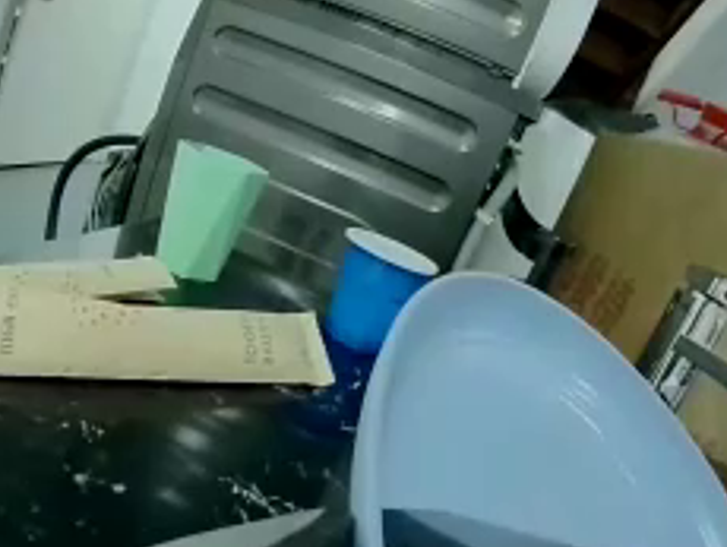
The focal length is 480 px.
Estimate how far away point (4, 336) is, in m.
0.169
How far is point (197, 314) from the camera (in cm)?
23.3
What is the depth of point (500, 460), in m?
0.165
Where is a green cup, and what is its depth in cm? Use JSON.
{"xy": [210, 210], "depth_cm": 32.3}
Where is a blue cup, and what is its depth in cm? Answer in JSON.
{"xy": [384, 295], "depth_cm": 33.6}
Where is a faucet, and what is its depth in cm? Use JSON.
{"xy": [703, 336], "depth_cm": 35.2}
